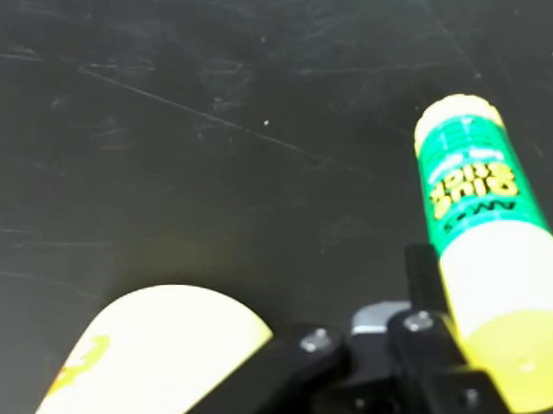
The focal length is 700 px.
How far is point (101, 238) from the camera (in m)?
0.276
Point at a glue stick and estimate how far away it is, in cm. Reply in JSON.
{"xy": [524, 325], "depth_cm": 13.7}
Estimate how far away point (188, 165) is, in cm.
26.1
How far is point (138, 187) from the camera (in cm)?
26.5
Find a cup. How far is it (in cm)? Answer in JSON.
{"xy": [171, 337], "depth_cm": 25.1}
